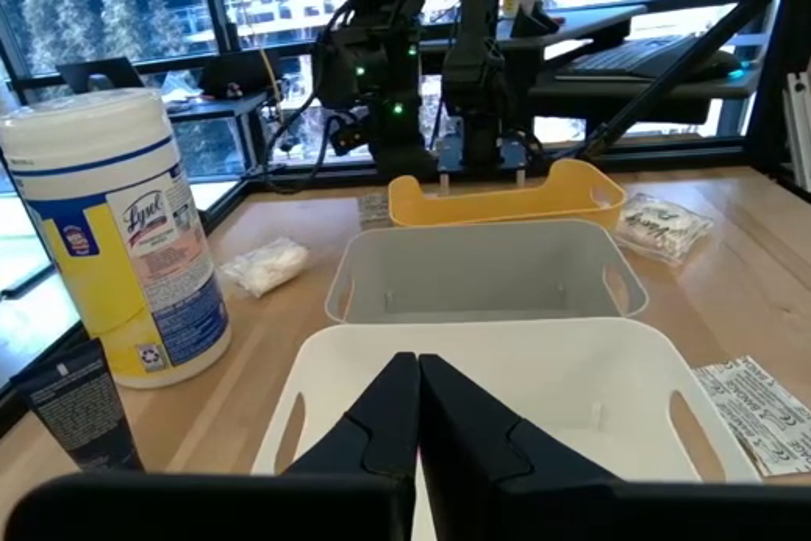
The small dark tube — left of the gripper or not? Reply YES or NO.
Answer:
YES
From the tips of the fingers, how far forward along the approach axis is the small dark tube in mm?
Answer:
143 millimetres.
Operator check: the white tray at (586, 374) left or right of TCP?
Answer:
Right, as far as I can tell.
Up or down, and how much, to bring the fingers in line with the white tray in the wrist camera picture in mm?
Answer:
Offset is 91 millimetres down.
